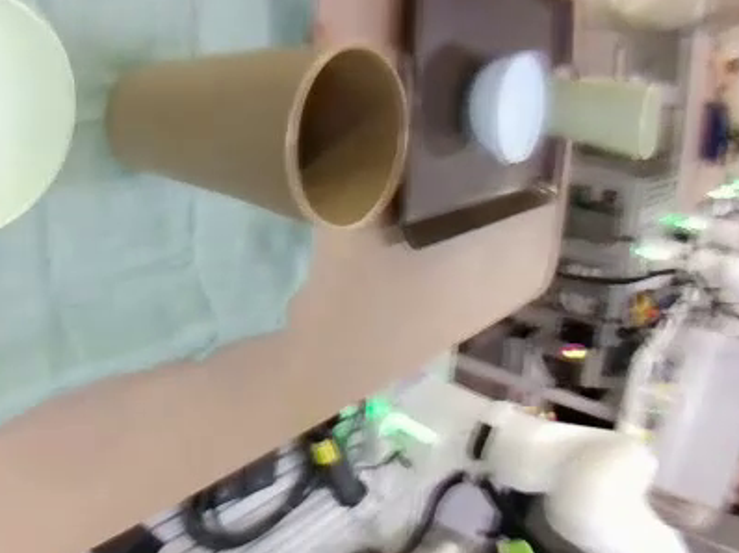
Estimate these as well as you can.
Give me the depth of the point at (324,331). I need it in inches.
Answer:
25.1 in
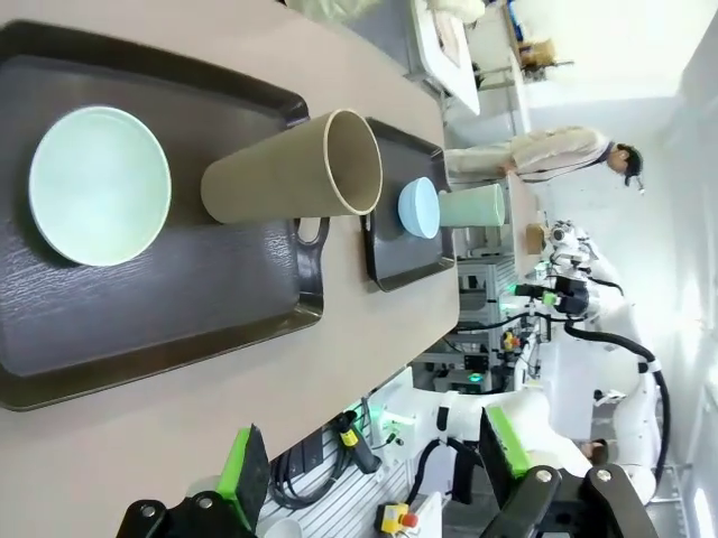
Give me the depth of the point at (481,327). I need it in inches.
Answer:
104.4 in
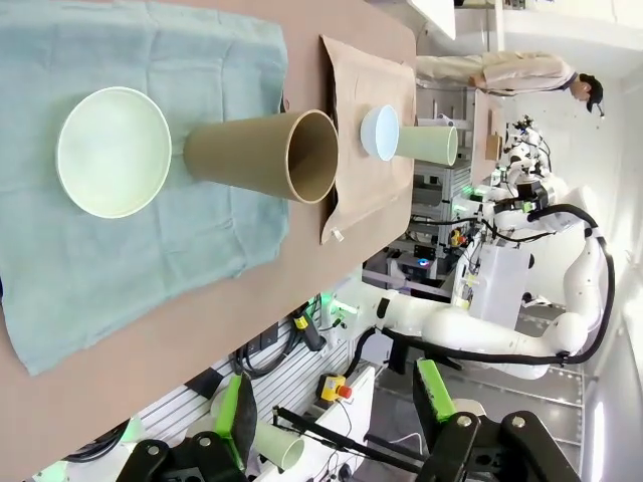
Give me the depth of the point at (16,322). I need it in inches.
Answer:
9.6 in
